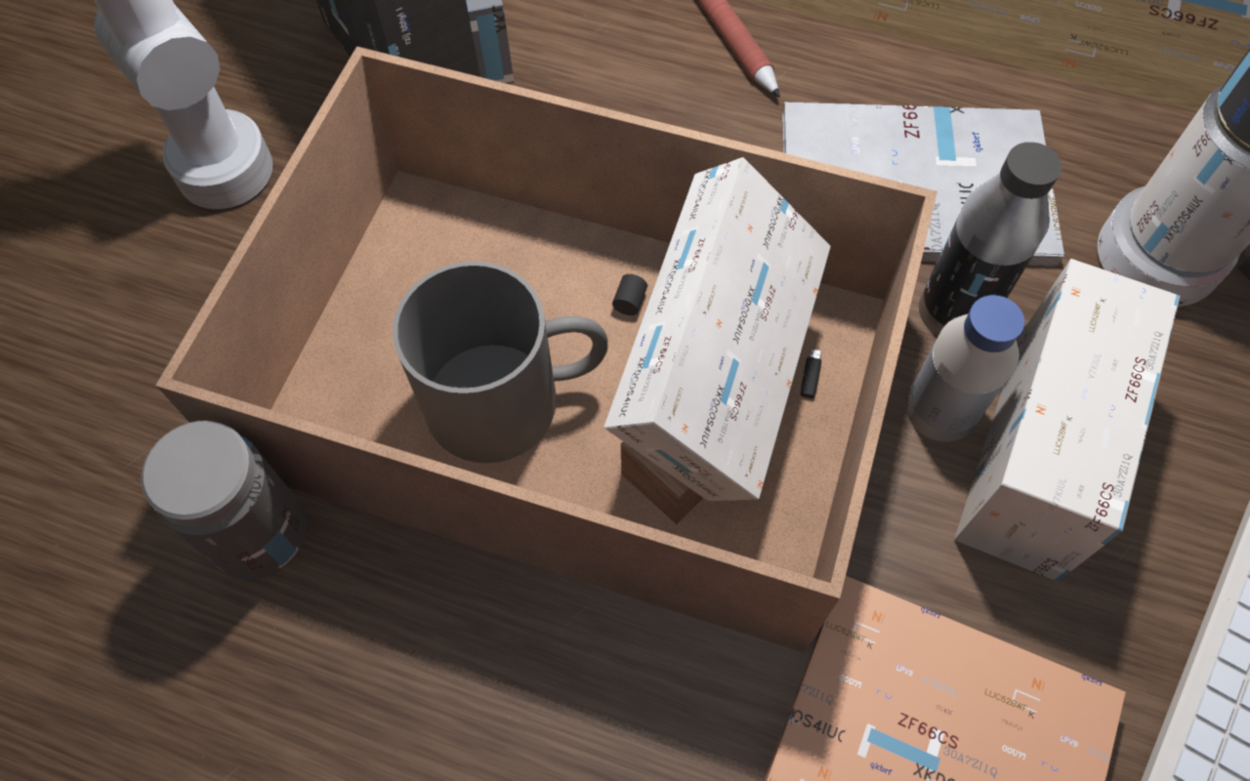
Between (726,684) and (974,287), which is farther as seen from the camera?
(974,287)

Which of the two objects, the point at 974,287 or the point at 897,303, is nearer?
the point at 897,303

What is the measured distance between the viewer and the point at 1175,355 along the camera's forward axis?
2.315 feet

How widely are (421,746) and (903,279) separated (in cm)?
38.7

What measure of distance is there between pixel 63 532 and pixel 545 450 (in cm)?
30.7

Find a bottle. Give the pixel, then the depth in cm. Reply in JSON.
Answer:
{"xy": [966, 369], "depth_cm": 60.2}

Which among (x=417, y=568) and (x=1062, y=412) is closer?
(x=1062, y=412)

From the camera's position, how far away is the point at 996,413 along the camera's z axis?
678mm

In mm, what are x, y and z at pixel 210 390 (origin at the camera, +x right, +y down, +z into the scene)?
(-243, 0, 610)

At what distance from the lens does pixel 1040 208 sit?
1.957 feet

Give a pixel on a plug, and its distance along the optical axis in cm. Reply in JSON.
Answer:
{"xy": [811, 374], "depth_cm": 69.1}

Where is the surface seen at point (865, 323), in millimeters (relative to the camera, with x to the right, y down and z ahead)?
(166, -46, 715)

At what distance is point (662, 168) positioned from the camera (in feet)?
2.215

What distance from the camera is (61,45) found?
84.1 centimetres

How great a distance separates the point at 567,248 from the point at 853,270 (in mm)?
201

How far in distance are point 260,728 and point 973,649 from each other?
41.3 cm

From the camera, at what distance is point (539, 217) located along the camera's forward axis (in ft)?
2.485

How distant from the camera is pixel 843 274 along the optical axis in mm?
713

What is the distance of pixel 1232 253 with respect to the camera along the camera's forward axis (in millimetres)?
672
